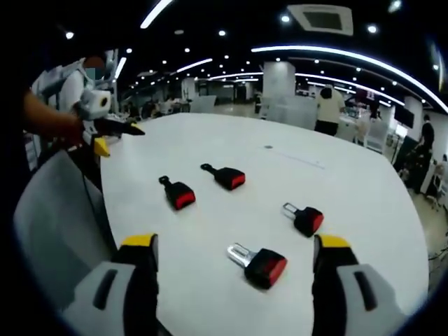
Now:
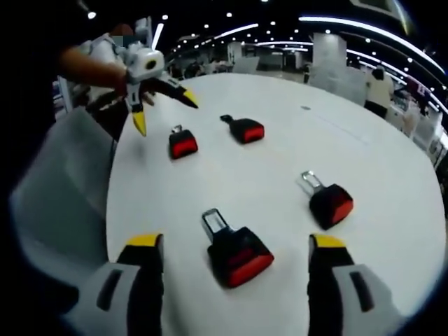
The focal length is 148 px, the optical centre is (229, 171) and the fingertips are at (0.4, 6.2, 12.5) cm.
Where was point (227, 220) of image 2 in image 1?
[244, 248]
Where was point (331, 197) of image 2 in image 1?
[308, 216]
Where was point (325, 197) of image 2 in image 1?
[305, 216]
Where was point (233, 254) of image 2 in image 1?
[265, 265]
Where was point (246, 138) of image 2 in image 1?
[232, 185]
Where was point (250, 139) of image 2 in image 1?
[235, 185]
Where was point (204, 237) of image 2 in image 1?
[234, 264]
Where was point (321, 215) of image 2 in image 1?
[305, 230]
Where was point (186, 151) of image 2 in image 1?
[186, 202]
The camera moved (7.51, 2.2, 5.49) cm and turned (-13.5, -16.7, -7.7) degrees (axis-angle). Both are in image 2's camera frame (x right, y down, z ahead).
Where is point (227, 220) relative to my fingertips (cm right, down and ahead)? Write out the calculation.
Same point in image 1: (244, 248)
Lens distortion: small
Corrected for the turn = (244, 248) rotated by (13.5, 16.7, 7.7) degrees = (278, 215)
Parallax in x = 278 - 227 = 51 px
Pixels from centre = 278 - 229 = 49 px
Depth = (focal length * move right - pixels from centre * move ahead) / parallax = (148 * 7.51 - 49 * 5.49) / 51 = (1111.48 - 269.01) / 51 = 842.47 / 51 = 16.5 cm
Right of the camera = (x - centre x) * depth / focal length = (227 - 229) * 16.5 / 148 = -0.2 cm
Down from the camera = (y - centre y) * depth / focal length = (220 - 171) * 16.5 / 148 = 5.5 cm
From the fingertips = (right, down, depth) - fingertips = (-0.2, 5.5, 16.5) - (0.4, 6.2, 12.5) = (-0.6, -0.7, 4.0) cm
Between the fingers? no
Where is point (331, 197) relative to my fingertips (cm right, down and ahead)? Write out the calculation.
Same point in image 1: (308, 216)
Lens distortion: too large to triangulate
Estimated depth ≈ 13.8 cm
Right of the camera ≈ 11.7 cm
Down from the camera ≈ 3.0 cm
From the fingertips = (right, down, depth) - fingertips = (11.7, 3.0, 13.8) - (0.4, 6.2, 12.5) = (11.3, -3.2, 1.3) cm
Between the fingers? no
